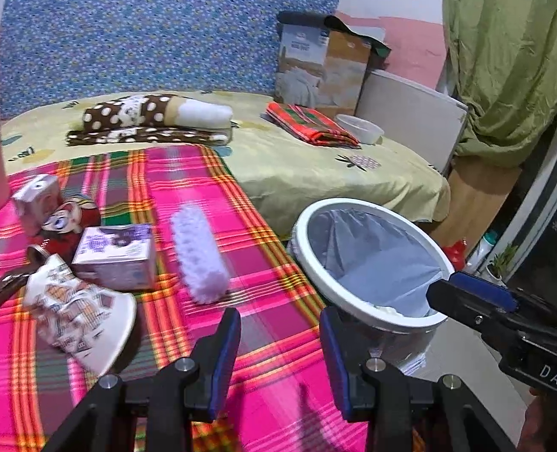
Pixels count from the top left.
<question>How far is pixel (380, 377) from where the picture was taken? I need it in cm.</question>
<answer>Somewhere near 6.7 cm.</answer>
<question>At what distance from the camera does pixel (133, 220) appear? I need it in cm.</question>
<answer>It's about 27.6 cm away.</answer>
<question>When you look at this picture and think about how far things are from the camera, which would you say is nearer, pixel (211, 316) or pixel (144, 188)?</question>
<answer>Should be pixel (211, 316).</answer>
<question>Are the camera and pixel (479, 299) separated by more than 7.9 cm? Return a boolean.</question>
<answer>true</answer>
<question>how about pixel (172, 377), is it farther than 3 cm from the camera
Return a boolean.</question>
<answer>true</answer>
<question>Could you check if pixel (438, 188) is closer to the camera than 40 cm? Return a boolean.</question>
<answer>false</answer>
